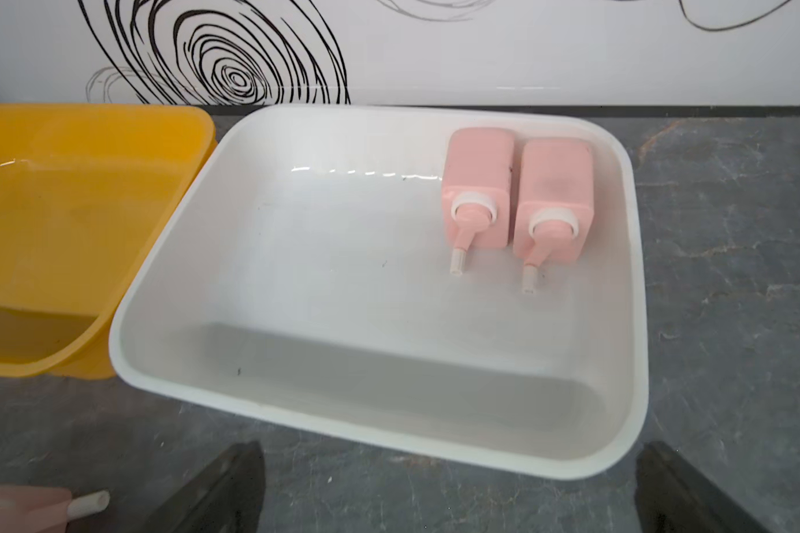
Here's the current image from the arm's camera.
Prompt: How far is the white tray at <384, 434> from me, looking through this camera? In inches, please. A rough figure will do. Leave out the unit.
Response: 8

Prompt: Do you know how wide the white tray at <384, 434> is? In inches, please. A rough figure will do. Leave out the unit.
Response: 10

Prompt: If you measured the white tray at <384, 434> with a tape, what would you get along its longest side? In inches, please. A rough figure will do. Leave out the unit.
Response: 14

